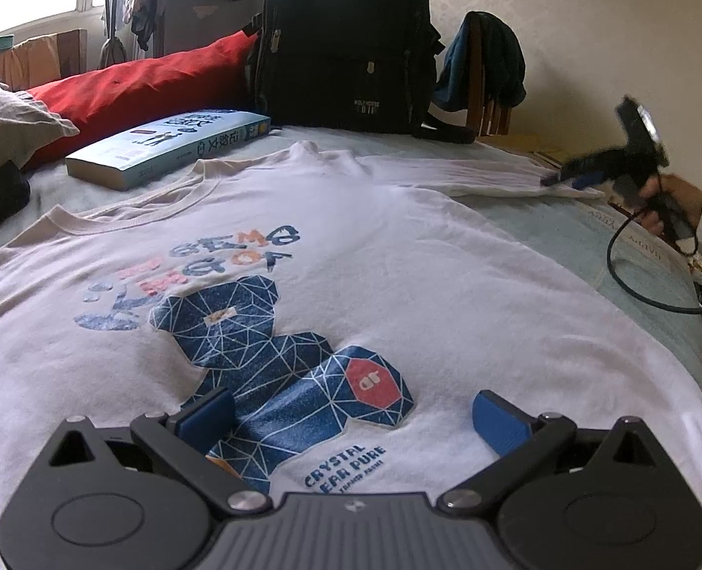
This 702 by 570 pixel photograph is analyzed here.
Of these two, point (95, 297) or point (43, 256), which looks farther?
point (43, 256)

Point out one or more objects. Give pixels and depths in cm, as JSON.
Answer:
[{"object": "white T-shirt", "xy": [408, 280], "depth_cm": 21.1}, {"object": "bed", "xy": [546, 221], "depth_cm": 34.5}, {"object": "red cushion", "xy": [138, 89], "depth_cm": 51.7}, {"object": "book", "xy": [172, 148], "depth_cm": 37.6}, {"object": "black backpack", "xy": [349, 49], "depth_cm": 53.9}]

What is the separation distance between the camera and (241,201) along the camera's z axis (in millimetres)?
282

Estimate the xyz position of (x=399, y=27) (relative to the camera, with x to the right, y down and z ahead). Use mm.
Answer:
(84, -465, 536)

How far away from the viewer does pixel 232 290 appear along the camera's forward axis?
7.42 inches

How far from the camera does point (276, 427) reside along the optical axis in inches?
5.05

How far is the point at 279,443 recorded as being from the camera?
12.3 cm

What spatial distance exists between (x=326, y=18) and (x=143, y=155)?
0.40 meters

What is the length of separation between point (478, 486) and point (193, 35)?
188.7cm

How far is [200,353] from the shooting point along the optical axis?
0.15m

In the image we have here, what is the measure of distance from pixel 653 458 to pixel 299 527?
0.08 metres

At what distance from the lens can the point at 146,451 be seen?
0.08 metres

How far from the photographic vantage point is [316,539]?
5.0cm

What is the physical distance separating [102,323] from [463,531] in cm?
18.3

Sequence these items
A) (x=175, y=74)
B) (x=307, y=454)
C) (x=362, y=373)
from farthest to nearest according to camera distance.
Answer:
(x=175, y=74) > (x=362, y=373) > (x=307, y=454)

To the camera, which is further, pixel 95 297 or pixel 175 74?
pixel 175 74

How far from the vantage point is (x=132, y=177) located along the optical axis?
0.33 meters

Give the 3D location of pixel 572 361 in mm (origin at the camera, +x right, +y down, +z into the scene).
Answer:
(119, 40, 169)
